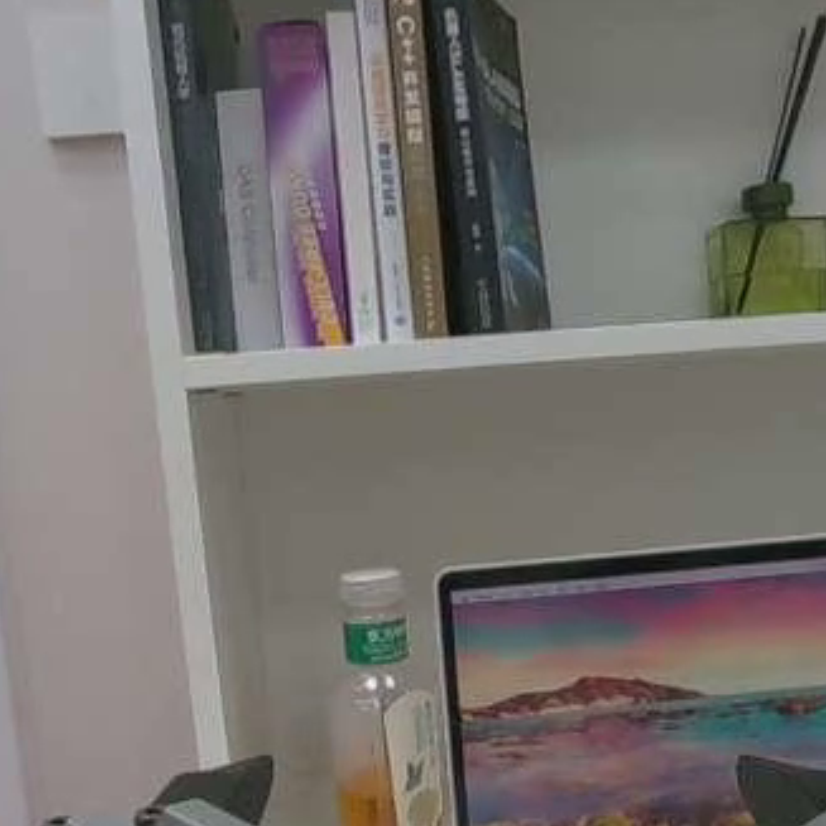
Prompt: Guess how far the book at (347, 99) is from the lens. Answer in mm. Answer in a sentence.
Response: The z-distance from the camera to the book at (347, 99) is 615 mm.

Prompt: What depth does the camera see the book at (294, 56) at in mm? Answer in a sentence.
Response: In this image, the depth of the book at (294, 56) is roughly 612 mm.

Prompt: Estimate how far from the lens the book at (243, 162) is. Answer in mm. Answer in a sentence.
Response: From the viewpoint of this photo, the book at (243, 162) is 628 mm away.

